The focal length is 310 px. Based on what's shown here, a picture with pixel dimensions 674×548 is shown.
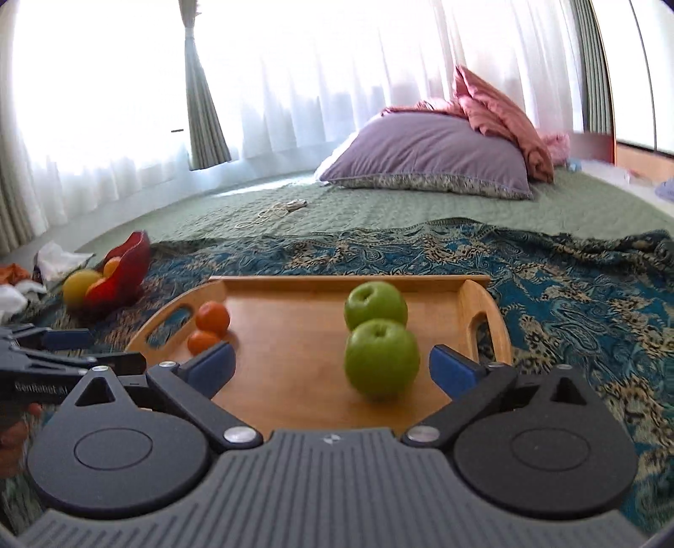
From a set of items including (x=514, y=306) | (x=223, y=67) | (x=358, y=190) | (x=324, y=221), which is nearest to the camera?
(x=514, y=306)

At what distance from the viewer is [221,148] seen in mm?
1621

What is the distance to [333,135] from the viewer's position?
1565 mm

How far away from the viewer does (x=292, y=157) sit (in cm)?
169.0

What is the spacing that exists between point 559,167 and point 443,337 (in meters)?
1.190

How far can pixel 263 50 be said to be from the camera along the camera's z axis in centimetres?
139.9

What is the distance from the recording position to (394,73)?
132.5cm

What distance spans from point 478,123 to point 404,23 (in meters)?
0.860

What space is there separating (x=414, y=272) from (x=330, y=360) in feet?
0.641

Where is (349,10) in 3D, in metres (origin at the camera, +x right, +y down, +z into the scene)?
(0.079, -1.328, 1.209)

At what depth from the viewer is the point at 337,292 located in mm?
382

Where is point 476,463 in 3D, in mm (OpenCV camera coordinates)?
(26, 36, 46)

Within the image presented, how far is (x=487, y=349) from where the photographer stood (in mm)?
247

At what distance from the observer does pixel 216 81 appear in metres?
1.508

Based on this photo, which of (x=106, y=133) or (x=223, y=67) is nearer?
(x=106, y=133)

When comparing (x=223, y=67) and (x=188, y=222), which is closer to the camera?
(x=188, y=222)

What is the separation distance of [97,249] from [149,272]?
55.7 centimetres

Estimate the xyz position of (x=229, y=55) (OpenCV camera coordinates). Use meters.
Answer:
(-0.603, -1.230, 1.428)

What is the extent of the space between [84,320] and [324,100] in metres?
1.505

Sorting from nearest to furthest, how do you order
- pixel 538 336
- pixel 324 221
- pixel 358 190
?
pixel 538 336 < pixel 324 221 < pixel 358 190

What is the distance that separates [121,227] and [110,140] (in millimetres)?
422

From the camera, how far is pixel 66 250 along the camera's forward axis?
0.909 meters

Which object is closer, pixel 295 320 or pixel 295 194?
pixel 295 320
